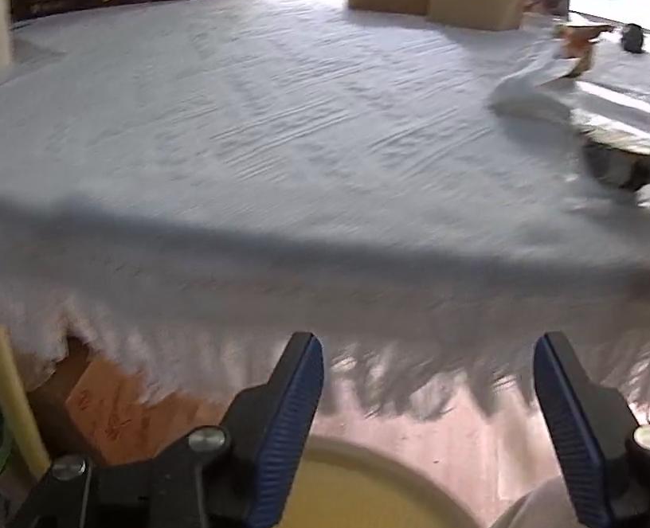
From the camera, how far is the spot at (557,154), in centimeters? The distance from the camera to the spot at (557,154) is 26.3 cm.
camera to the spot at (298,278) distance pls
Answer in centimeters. The estimated depth of the spot at (298,278) from the camera is 21.1 cm.
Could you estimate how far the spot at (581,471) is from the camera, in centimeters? The spot at (581,471) appears at a camera distance of 7.4 cm.
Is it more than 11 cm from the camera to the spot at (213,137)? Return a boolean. True
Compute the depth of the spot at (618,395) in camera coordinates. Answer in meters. Measured from the camera, the spot at (618,395) is 0.085 m away.
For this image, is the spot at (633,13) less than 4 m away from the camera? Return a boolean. True
